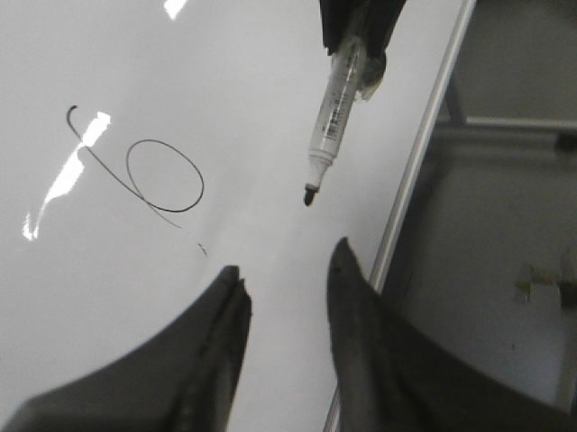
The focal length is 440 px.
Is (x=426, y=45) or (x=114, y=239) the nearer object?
(x=114, y=239)

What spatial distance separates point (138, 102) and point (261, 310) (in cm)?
20.2

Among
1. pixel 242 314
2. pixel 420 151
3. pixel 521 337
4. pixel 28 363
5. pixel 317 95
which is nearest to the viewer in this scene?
pixel 242 314

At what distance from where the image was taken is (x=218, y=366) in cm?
8.6

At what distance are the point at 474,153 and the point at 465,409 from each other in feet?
4.075

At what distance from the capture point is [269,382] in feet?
1.246

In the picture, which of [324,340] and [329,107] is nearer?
[329,107]

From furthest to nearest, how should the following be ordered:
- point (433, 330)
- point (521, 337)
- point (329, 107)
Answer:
point (433, 330) → point (521, 337) → point (329, 107)

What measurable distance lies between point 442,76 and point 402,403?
0.518 meters

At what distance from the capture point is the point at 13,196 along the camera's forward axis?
0.312m

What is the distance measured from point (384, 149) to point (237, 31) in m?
0.190

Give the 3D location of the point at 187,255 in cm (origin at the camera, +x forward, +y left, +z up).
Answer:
(36.2, 8.3, -4.9)

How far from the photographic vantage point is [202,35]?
0.391 meters

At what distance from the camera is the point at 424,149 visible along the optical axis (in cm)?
49.3

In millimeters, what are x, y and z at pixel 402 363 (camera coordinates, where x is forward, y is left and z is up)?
(75, -19, -28)

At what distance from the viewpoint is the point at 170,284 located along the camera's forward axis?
0.353 m

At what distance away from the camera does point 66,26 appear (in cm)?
34.2

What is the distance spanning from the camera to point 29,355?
304 millimetres

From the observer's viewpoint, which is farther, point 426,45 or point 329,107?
point 426,45

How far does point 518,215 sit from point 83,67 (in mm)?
1013

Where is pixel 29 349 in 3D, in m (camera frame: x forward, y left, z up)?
(0.304, 0.177, -0.105)

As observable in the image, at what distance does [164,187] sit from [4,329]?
0.146 m

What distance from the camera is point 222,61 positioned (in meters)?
0.396
